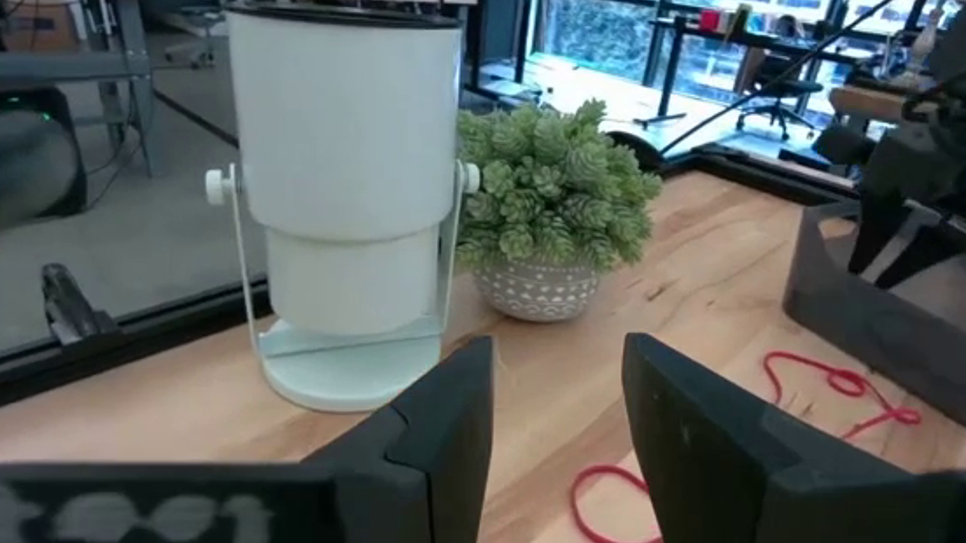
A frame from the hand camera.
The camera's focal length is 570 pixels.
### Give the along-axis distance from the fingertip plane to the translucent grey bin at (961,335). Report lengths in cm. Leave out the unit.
20.6

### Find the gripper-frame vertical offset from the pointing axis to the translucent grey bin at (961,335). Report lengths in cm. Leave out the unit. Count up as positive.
-10.1

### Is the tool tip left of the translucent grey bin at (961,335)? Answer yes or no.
Yes

